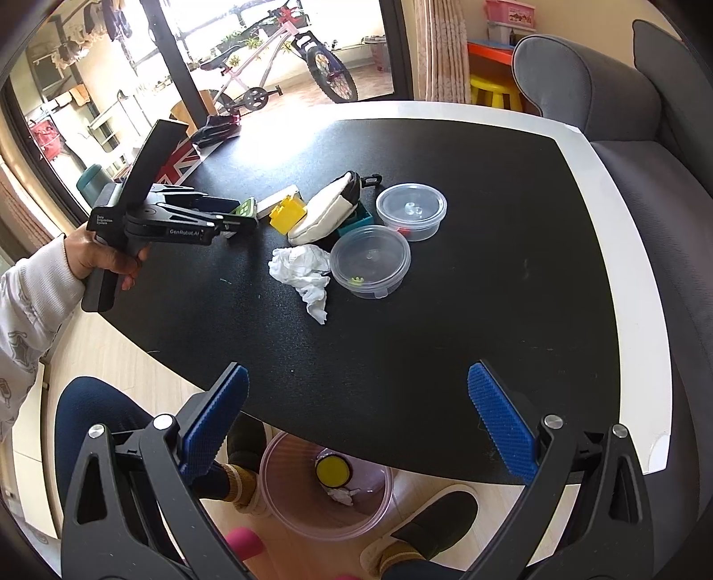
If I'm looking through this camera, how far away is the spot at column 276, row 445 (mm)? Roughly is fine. 381 millimetres
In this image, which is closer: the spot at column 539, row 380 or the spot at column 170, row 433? the spot at column 170, row 433
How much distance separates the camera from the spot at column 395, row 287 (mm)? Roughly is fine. 201 millimetres
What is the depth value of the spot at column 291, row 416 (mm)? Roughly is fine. 170 millimetres
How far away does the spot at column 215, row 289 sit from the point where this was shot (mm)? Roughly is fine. 248 millimetres
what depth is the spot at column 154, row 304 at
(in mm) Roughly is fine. 258 millimetres
